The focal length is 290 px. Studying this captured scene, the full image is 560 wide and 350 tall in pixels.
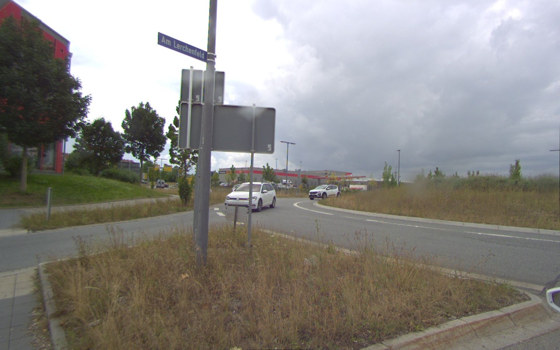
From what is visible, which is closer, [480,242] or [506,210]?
[480,242]

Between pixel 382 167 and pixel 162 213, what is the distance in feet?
169

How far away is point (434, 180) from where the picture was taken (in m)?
19.8

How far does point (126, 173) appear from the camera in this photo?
117ft

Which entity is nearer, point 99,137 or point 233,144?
point 233,144

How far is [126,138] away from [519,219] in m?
28.5

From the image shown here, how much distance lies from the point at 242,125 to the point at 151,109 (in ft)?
83.2

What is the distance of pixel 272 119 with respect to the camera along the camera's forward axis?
19.0ft

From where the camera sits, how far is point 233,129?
226 inches

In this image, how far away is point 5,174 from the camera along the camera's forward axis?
16.1 m

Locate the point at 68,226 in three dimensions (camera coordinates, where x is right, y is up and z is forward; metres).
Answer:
(-6.18, -1.36, 8.29)

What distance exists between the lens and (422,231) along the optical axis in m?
8.33

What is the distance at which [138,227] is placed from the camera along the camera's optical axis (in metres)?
8.41

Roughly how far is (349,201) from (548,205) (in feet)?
28.3

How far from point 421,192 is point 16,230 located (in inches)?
673

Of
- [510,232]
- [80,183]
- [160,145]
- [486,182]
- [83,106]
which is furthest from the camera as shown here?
[160,145]

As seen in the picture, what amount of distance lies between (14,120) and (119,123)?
1434 centimetres

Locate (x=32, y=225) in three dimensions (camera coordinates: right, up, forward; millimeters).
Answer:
(-7196, -1337, 8283)

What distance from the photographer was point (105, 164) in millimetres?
44055

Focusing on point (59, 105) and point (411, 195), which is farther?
point (411, 195)

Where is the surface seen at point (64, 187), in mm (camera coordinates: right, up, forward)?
(-12286, -543, 16181)

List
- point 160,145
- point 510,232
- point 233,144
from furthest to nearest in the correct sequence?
point 160,145, point 510,232, point 233,144

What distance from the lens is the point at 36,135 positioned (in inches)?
561
